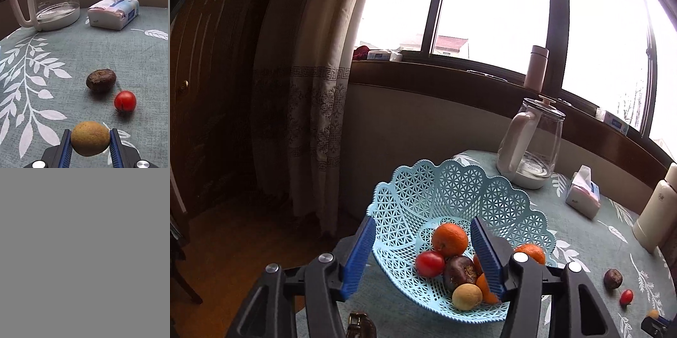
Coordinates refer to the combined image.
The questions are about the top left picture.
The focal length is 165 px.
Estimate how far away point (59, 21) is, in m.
0.43
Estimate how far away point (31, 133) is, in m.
0.20
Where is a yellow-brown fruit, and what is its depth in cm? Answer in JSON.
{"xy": [90, 138], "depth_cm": 10.6}
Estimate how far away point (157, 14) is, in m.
0.41
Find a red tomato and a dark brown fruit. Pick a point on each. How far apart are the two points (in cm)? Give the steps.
Red tomato: pixel (125, 101), depth ≈ 18.8 cm
Dark brown fruit: pixel (101, 81), depth ≈ 21.5 cm
Difference across the image ≈ 3.7 cm
Depth difference = 21.5 - 18.8 = 2.7 cm
Distance = sqrt(difference across the image^2 + depth difference^2) = sqrt(3.7^2 + 2.7^2) = 4.6 cm
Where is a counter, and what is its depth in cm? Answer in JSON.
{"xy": [146, 49], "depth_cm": 28.2}
